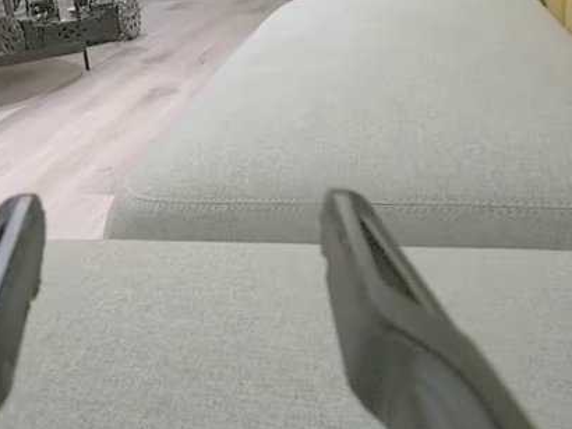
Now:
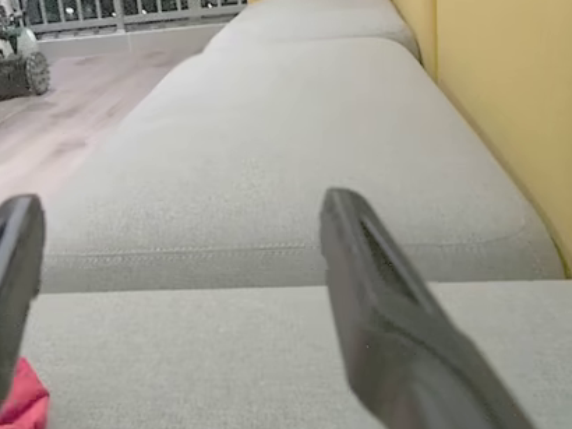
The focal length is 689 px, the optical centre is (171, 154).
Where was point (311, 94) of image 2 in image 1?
[429, 40]
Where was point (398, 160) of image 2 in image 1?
[534, 113]
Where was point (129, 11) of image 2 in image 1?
out of view
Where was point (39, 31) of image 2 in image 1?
out of view
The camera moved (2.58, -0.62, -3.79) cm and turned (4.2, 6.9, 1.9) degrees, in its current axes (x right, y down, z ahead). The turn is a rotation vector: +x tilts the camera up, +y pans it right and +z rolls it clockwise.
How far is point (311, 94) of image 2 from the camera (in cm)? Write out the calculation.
In image 1: (429, 40)
Lens distortion: small
With the camera's turn undone = (429, 40) rotated by (-4.2, -6.9, -1.9) degrees = (333, 88)
Disparity in x = 333 - 311 = 22 px
Pixels from centre = 333 - 171 = 162 px
Depth = (focal length · move right - pixels from centre · move ahead) / disparity = (689 · 2.58 - 162 · (-3.79)) / 22 = (1777.62 - (-613.98)) / 22 = 2391.6 / 22 = 108.7 cm
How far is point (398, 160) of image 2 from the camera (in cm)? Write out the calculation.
In image 1: (534, 113)
Lens distortion: small
With the camera's turn undone = (534, 113) rotated by (-4.2, -6.9, -1.9) degrees = (433, 154)
Disparity in x = 433 - 398 = 35 px
Pixels from centre = 433 - 171 = 262 px
Depth = (focal length · move right - pixels from centre · move ahead) / disparity = (689 · 2.58 - 262 · (-3.79)) / 35 = (1777.62 - (-992.98)) / 35 = 2770.6 / 35 = 79.2 cm
